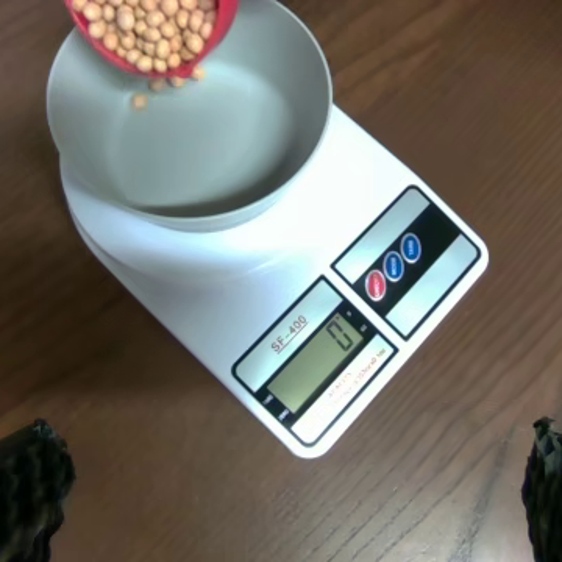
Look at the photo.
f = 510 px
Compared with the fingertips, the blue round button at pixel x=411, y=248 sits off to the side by 5.8 centimetres right.
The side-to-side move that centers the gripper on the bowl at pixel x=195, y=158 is 5.3 centimetres left.
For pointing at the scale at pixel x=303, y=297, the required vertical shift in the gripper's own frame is down.
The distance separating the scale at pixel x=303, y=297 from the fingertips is 16.4 centimetres.
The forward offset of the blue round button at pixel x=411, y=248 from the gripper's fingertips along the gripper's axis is 18.2 centimetres.
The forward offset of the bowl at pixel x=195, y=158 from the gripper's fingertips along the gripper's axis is 18.2 centimetres.
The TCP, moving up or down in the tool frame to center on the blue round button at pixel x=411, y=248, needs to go 3.2 centimetres down.
